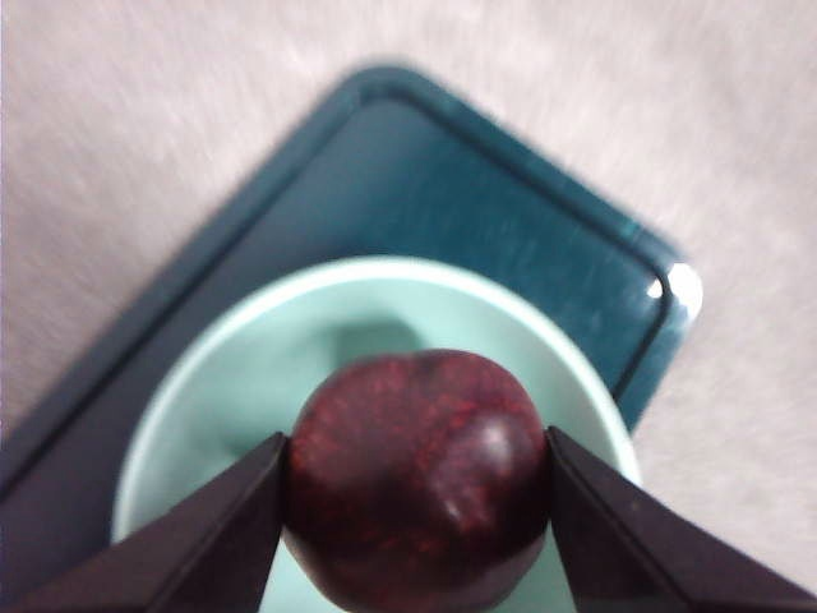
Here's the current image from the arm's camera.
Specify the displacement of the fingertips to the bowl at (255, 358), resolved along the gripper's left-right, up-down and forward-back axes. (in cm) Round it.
left 5, up 0, forward 4
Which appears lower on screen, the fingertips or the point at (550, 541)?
the point at (550, 541)
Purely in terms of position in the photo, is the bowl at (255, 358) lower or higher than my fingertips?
higher
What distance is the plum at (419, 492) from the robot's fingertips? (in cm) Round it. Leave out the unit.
3
